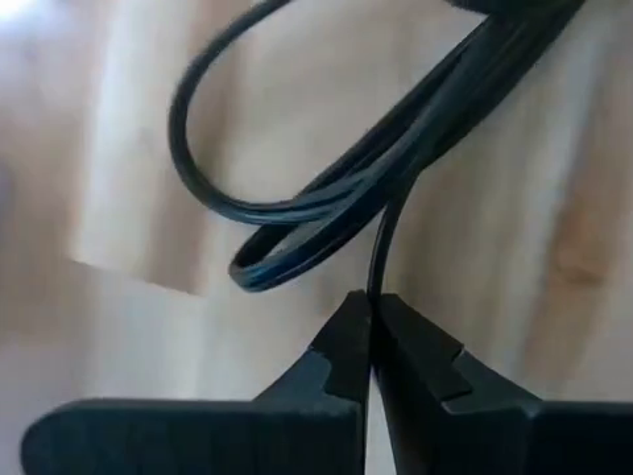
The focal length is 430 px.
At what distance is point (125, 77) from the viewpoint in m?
0.127

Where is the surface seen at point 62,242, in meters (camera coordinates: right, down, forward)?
(-0.078, 0.001, 0.135)

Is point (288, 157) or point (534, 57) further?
point (288, 157)

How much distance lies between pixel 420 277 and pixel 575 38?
0.229ft

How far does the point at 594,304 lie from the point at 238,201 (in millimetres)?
95

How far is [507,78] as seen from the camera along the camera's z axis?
9.3cm

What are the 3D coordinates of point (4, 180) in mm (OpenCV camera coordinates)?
(-98, -18, 138)

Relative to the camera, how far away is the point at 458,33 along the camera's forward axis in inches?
4.20

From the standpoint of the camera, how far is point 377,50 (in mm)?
111

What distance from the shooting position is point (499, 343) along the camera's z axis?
10.9cm

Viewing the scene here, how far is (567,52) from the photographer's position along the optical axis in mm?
101

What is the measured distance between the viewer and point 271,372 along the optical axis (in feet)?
0.406

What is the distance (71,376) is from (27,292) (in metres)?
0.030

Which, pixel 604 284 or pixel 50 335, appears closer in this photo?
pixel 604 284

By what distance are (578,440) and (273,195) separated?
9.7 cm

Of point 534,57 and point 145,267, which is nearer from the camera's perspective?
point 534,57

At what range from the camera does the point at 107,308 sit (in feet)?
0.438
